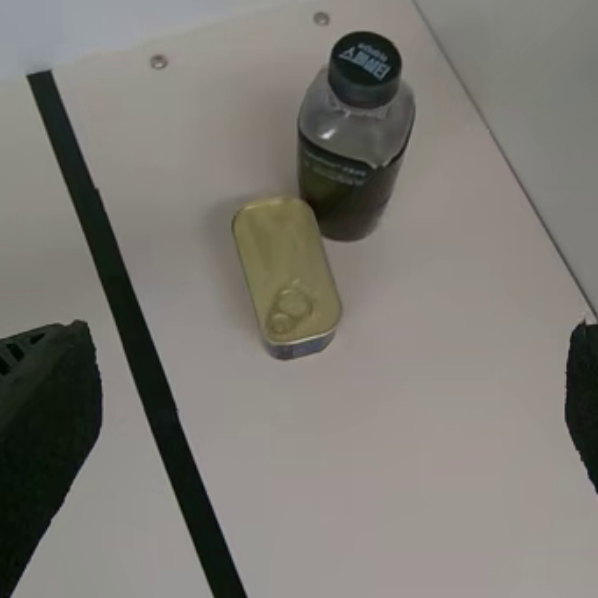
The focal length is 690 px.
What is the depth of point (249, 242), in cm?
44.7
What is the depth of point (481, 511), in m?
0.450
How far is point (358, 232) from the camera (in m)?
0.495
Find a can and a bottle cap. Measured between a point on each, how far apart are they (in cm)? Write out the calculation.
Can: at (279, 242), depth ≈ 45.0 cm
Bottle cap: at (365, 69), depth ≈ 36.6 cm
Gap in the image plane ≈ 10.4 cm
Depth gap = 45.0 - 36.6 = 8.4 cm
Total distance = √(gap in the image plane² + depth gap²) = √(10.4² + 8.4²) = 13.4 cm
